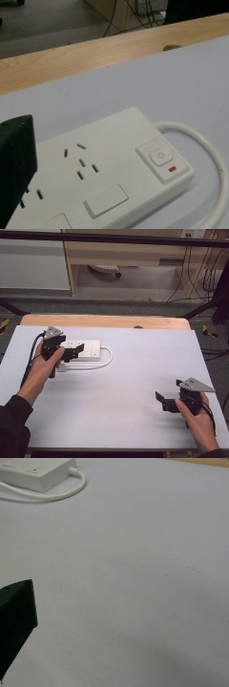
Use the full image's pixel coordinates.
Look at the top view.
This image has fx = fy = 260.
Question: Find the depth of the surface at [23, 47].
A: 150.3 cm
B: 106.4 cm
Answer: A

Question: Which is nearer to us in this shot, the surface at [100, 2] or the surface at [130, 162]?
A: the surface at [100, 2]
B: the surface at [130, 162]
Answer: B

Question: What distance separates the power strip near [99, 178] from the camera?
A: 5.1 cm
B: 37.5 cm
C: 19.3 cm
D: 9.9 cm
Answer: C

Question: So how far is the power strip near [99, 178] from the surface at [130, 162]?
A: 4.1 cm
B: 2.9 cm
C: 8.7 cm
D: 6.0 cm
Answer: B

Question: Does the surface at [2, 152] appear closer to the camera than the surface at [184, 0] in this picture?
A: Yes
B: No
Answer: A

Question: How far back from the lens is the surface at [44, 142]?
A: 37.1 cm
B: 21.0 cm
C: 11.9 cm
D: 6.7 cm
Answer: B

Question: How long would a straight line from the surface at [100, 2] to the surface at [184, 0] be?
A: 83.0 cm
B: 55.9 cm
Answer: A

